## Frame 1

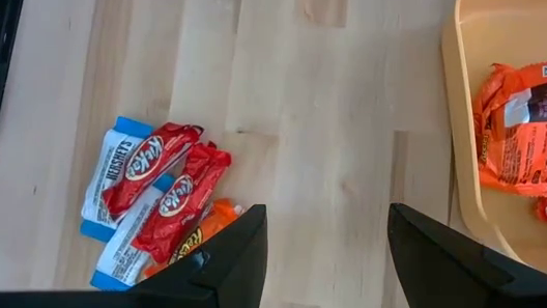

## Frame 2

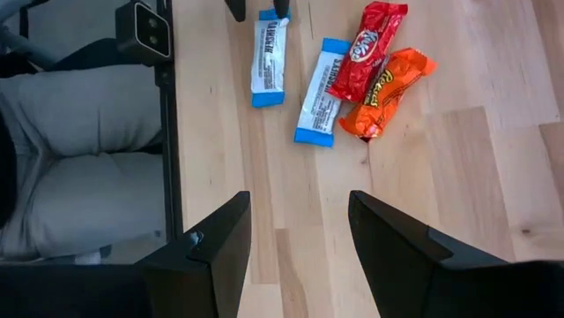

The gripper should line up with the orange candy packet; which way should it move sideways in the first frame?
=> right
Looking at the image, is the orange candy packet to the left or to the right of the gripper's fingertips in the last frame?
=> right
